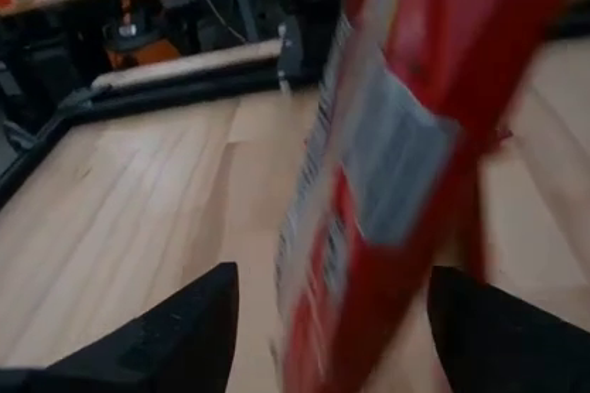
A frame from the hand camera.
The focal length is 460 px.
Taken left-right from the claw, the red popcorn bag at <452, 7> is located 1.2 cm to the right.
